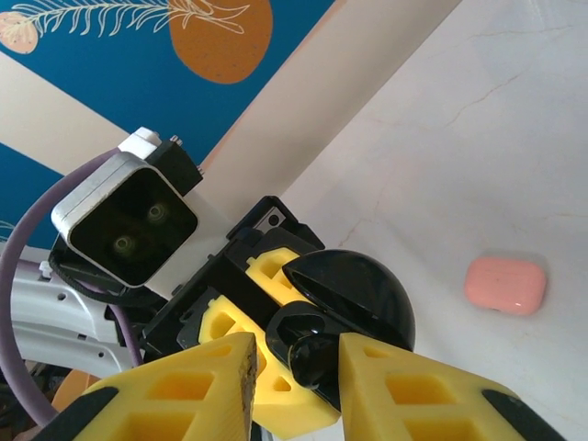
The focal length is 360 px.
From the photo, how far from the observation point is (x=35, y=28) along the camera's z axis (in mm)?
477

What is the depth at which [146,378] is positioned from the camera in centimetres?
6.6

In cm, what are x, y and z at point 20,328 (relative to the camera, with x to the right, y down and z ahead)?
(-25.3, 10.0, 33.2)

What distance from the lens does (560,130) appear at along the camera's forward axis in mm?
341

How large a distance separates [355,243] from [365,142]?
17.3 centimetres

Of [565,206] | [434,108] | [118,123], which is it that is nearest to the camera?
[565,206]

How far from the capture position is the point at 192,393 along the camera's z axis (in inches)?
2.79

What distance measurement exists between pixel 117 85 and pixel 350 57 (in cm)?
38.1

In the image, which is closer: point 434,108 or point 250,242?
point 250,242

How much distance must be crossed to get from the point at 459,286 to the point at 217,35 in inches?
18.96

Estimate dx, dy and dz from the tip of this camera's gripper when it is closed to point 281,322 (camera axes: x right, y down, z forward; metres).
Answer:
(-0.005, 0.000, 0.024)

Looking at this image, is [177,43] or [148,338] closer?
[148,338]

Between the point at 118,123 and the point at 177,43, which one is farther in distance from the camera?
the point at 118,123

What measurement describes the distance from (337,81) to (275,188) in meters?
0.230

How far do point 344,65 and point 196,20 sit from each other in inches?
9.96

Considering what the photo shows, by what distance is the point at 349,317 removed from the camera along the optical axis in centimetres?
10.9

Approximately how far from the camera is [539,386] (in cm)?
26.0

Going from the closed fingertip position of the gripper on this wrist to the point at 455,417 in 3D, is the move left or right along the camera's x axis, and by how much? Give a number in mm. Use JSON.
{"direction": "right", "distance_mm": 24}

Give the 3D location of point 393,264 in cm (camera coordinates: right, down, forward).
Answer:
(11.3, 4.9, 40.3)

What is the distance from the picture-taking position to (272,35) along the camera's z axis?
0.565 m

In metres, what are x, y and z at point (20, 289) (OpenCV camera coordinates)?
(-0.218, 0.056, 0.287)

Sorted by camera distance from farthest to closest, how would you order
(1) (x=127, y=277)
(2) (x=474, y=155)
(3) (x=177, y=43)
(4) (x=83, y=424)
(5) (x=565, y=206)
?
(3) (x=177, y=43), (2) (x=474, y=155), (5) (x=565, y=206), (1) (x=127, y=277), (4) (x=83, y=424)

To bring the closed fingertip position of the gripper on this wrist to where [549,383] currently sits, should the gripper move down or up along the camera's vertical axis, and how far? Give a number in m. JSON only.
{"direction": "down", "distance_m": 0.084}

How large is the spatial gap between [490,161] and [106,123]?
542 millimetres

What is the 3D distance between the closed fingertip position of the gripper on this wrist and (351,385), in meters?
0.021

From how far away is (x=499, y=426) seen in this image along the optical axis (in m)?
0.053

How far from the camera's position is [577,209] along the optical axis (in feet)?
0.980
